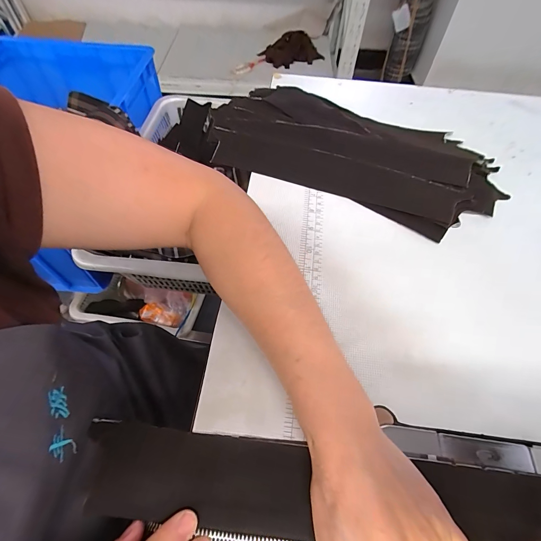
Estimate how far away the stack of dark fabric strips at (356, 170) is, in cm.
38.2
